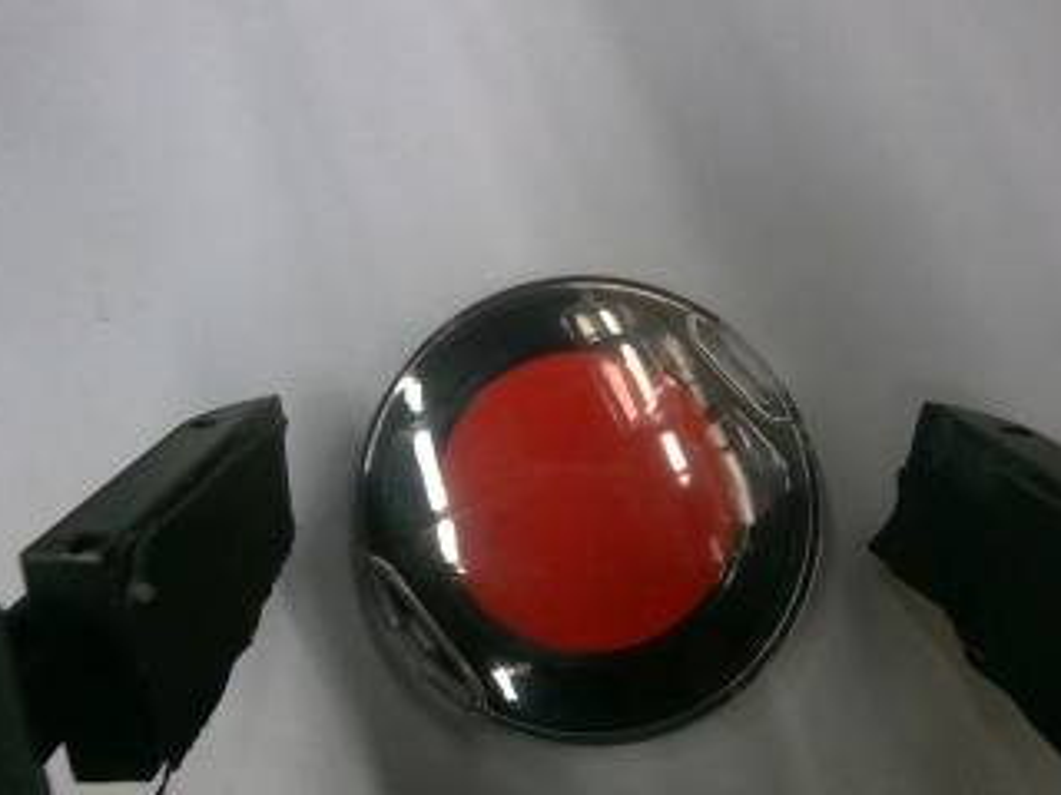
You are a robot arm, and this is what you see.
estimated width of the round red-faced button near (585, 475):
1.5 inches.
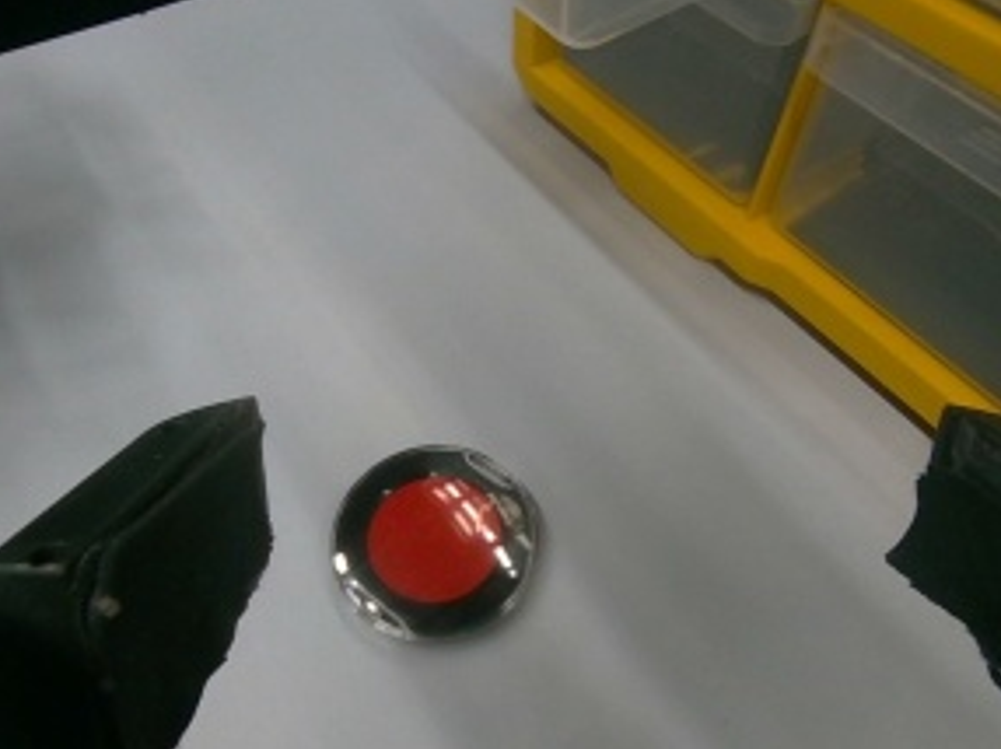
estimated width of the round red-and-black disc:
2.3 inches.
